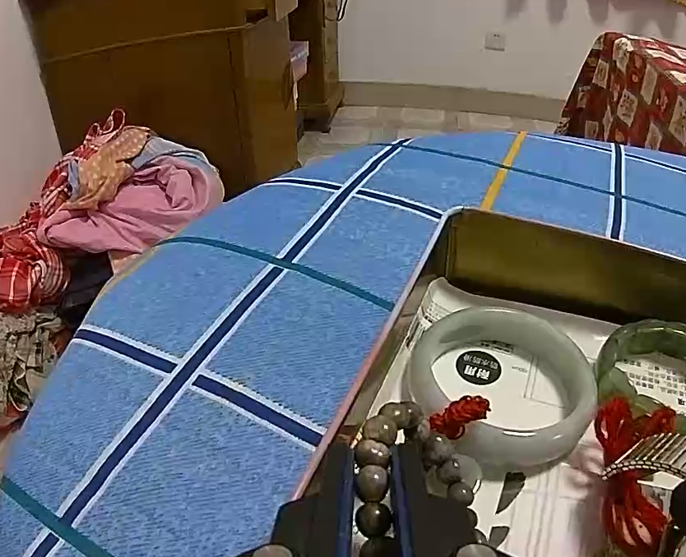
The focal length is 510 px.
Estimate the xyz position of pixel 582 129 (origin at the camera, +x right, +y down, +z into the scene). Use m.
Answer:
(0.686, -0.449, 1.311)

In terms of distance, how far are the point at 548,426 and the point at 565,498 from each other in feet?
0.09

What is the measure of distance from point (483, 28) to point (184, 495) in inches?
87.22

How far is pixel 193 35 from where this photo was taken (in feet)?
3.27

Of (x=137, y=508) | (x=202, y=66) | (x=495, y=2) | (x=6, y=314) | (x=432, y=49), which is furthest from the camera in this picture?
(x=432, y=49)

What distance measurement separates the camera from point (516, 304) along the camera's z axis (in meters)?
0.22

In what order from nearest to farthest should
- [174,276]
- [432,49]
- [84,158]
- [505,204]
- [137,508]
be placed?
[137,508] < [174,276] < [505,204] < [84,158] < [432,49]

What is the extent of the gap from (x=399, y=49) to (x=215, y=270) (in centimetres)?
210.4

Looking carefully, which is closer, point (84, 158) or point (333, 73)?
point (84, 158)

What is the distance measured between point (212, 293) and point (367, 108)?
2.11 m

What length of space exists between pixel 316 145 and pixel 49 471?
1820mm

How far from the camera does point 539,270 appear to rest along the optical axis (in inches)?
8.46

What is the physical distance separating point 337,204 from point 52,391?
180 mm

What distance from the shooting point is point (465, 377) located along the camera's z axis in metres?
0.20

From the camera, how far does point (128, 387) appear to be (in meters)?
0.18

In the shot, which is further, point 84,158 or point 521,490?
point 84,158

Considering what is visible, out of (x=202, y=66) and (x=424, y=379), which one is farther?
(x=202, y=66)

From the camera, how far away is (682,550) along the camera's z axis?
0.12 meters

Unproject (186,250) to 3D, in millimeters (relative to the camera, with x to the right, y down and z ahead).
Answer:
(-82, -16, 256)

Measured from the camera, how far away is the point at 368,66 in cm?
213.8

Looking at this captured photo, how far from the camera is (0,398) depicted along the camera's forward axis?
0.82m

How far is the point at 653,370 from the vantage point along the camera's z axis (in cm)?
18.9

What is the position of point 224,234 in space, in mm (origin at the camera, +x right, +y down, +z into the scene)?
(-63, -24, 265)
